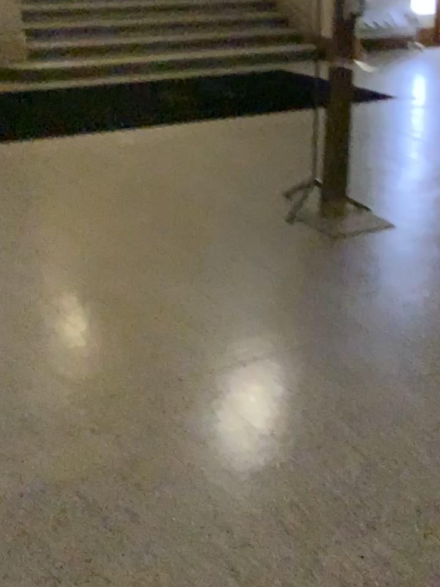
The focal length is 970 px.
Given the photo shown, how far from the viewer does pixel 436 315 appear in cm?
399

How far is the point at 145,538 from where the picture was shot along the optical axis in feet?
8.49

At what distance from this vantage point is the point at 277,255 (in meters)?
4.63

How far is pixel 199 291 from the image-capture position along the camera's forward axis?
166 inches

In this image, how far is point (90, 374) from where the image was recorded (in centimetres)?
347

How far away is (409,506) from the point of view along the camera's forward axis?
273cm

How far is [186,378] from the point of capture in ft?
11.3

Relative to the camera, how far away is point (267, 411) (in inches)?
127

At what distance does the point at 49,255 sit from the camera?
462 centimetres

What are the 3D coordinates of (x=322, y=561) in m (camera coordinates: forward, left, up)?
(2.51, -0.26, -0.66)
